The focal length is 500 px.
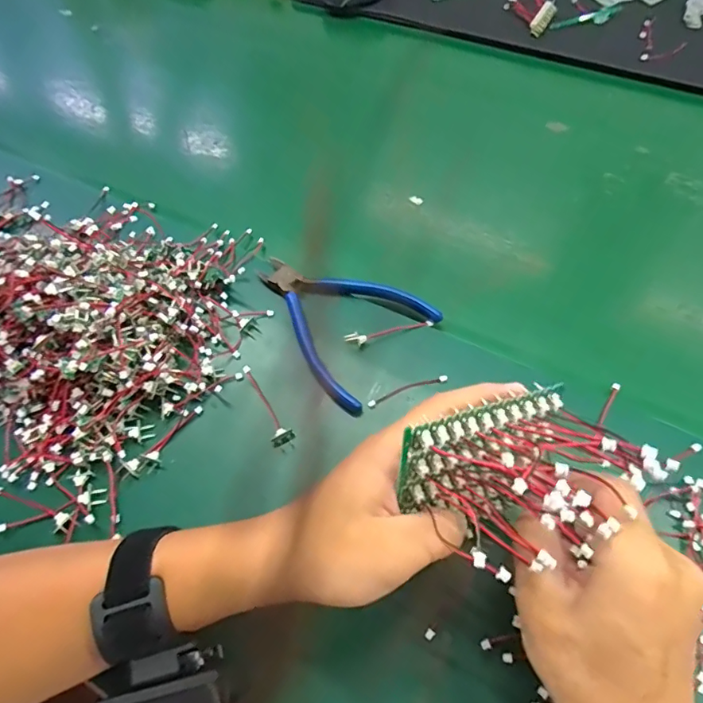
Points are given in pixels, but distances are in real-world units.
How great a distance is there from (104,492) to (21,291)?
141 mm

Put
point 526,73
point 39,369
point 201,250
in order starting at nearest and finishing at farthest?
point 39,369, point 201,250, point 526,73

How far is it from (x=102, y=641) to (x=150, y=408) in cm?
15.5

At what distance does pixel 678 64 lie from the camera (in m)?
0.533

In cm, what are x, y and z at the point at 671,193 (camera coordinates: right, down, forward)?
(29.1, -14.4, 45.5)

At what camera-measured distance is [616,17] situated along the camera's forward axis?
1.962 ft

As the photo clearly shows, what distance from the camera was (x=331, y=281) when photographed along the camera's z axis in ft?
1.288

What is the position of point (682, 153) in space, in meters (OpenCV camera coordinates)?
(0.308, -0.184, 0.465)

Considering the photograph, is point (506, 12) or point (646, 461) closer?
point (646, 461)

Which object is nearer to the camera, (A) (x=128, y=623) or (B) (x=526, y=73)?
(A) (x=128, y=623)

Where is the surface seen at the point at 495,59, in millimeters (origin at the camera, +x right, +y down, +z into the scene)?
(166, -337, 577)

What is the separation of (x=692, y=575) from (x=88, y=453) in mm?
337

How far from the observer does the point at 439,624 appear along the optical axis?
278mm

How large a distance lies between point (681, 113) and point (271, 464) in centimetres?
50.6

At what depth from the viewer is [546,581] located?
8.64 inches

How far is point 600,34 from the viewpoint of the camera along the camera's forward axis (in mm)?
582

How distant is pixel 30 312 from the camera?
321 millimetres

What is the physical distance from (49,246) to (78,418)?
0.117 metres

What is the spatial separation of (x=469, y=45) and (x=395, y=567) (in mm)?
608

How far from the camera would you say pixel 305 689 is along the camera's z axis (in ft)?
0.875

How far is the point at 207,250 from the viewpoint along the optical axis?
40.6cm

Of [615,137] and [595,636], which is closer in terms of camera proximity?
[595,636]

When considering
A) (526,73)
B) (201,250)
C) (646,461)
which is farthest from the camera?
(526,73)
